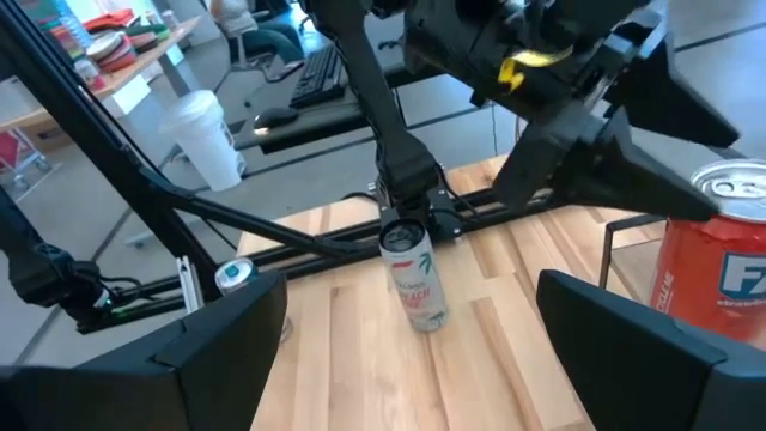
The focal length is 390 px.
Question: Which side edge of the image does the canned beverage at pixel column 237, row 271 manage to be nearer to than the can at pixel column 405, row 241, right or left?
Answer: Left.

Question: Camera's-eye view: which sideways move, left or right, would carry the gripper clear of the canned beverage at pixel column 237, row 271?
Answer: Right.

